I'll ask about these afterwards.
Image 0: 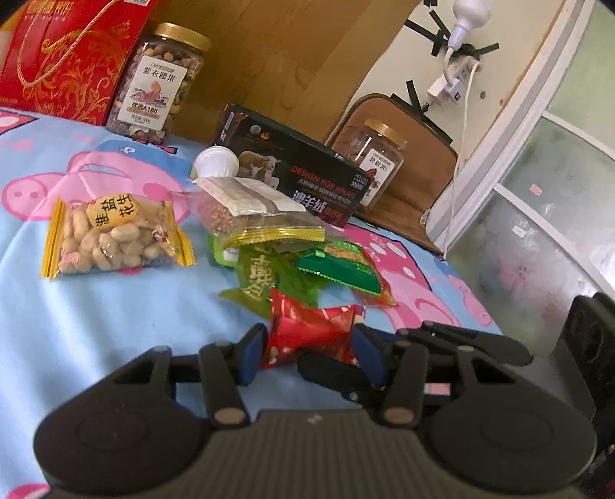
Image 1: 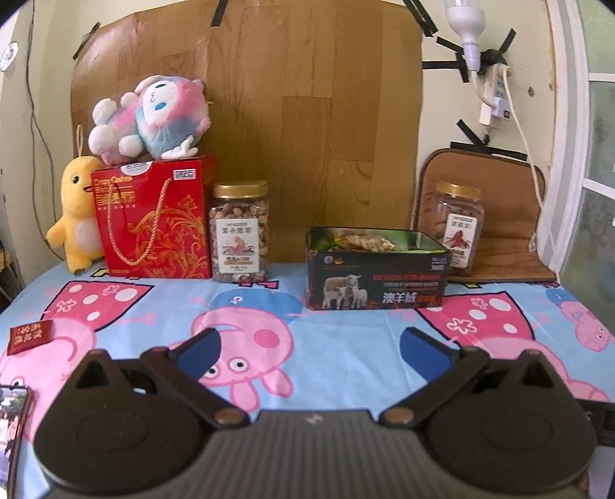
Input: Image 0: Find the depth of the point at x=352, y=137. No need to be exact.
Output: 512 mm
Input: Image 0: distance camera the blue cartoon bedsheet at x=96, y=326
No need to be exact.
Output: 101 mm
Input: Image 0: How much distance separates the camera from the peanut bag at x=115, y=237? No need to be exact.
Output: 124 mm
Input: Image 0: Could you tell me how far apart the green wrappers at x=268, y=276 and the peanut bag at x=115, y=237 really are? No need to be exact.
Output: 97 mm
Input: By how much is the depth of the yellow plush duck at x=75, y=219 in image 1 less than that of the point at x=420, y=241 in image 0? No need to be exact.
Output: 211 mm
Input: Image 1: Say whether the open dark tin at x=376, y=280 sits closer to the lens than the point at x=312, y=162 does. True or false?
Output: true
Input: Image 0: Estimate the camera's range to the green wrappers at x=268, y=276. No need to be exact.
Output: 180 mm
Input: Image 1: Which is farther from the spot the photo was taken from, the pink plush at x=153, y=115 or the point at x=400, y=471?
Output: the pink plush at x=153, y=115
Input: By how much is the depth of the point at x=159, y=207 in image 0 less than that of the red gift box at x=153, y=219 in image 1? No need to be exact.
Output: 222 mm
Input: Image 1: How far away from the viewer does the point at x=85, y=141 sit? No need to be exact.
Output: 399 mm
